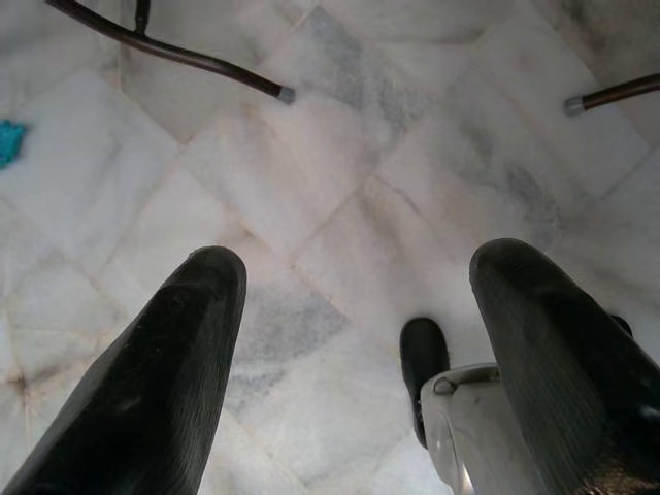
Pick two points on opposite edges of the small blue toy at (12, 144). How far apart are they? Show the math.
Actual size ≈ 6.7 cm
Endpoints: (12, 123), (12, 160)
Apparent size = 160 - 123 = 37 px
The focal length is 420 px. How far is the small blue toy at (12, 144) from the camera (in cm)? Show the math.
Depth = focal length * actual size / apparent size = 420 * 6.7 / 37 = 76.1 cm
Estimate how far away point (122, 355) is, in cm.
6.0
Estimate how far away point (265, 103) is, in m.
0.70
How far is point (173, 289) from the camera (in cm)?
7.5
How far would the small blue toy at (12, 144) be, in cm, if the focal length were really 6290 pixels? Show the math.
Depth = focal length * actual size / apparent size = 6290 * 6.7 / 37 = 1139.0 cm
